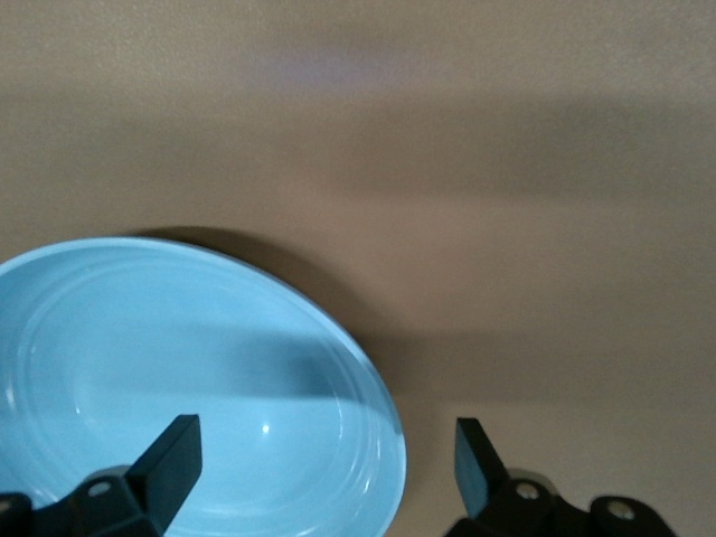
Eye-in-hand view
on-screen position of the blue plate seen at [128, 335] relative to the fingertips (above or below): Above.
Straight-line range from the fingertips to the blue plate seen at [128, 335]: 3.8 inches.
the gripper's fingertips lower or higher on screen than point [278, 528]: Higher.
